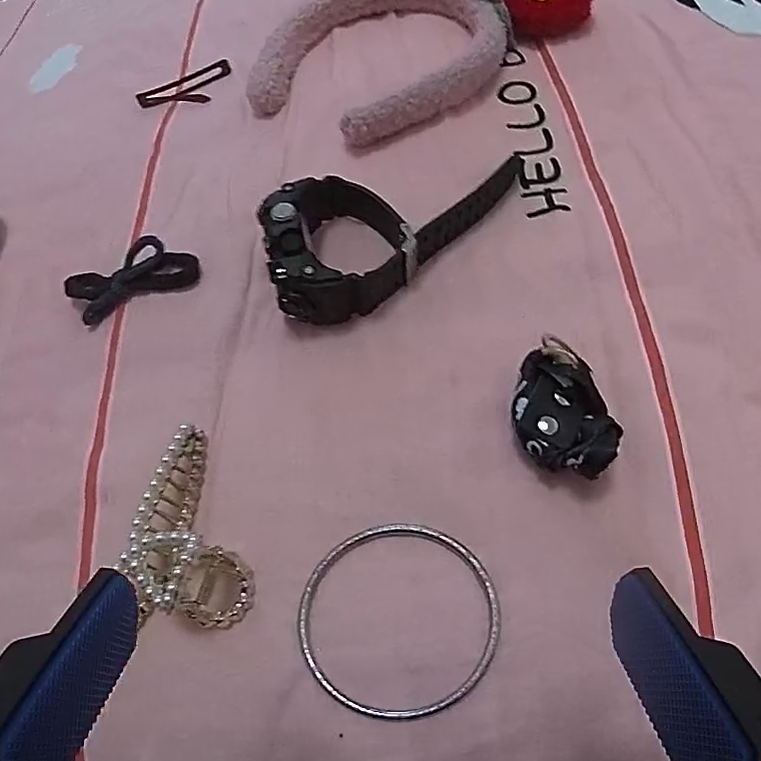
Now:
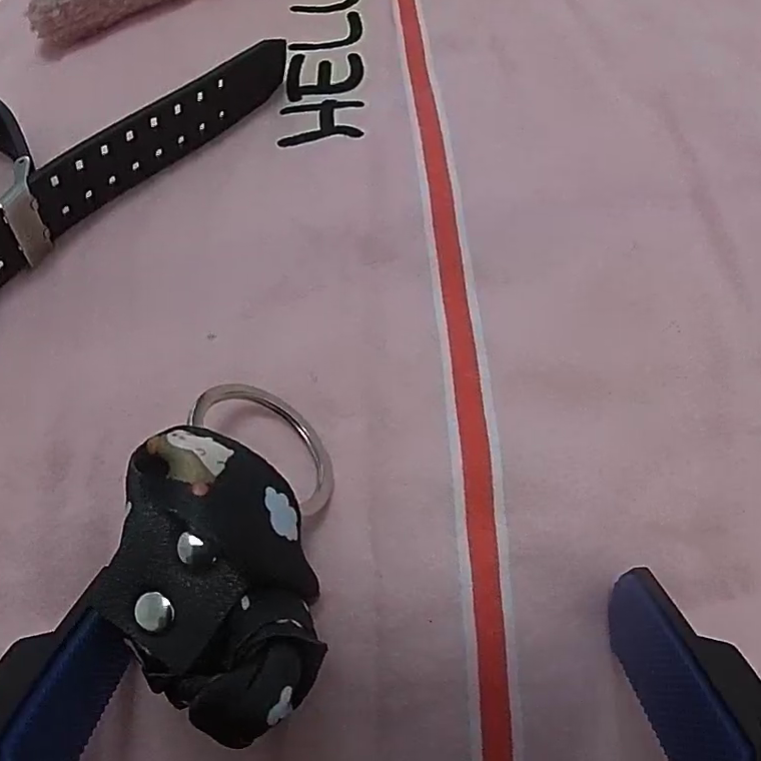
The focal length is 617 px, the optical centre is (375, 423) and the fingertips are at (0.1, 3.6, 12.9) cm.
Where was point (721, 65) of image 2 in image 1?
out of view
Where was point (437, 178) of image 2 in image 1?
[615, 232]
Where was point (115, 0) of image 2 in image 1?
[399, 120]
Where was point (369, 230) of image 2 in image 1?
[587, 261]
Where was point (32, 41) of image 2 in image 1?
[338, 141]
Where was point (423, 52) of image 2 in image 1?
[590, 153]
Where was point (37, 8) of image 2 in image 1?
[350, 124]
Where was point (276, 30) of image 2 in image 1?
[508, 145]
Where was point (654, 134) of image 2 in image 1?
[726, 196]
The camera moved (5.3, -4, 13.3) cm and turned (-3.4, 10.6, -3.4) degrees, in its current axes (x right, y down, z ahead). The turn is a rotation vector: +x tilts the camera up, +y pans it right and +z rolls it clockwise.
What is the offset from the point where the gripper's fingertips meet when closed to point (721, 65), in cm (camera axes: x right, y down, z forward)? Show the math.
Match in image 1: out of view, so can't triangulate
Depth by eye ~ 16.5 cm
Right of the camera ~ 12.2 cm
Down from the camera ~ -12.6 cm
Offset = (right, down, depth) - fingertips = (12.2, -12.6, 16.5) - (0.1, 3.6, 12.9) = (12.1, -16.2, 3.6) cm
Between the fingers? no
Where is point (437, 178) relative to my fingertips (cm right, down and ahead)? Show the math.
Match in image 1: (615, 232)
Lens distortion: too large to triangulate
Depth by eye ~ 14.3 cm
Right of the camera ~ 1.5 cm
Down from the camera ~ -6.0 cm
Offset = (right, down, depth) - fingertips = (1.5, -6.0, 14.3) - (0.1, 3.6, 12.9) = (1.4, -9.6, 1.4) cm
Between the fingers? no
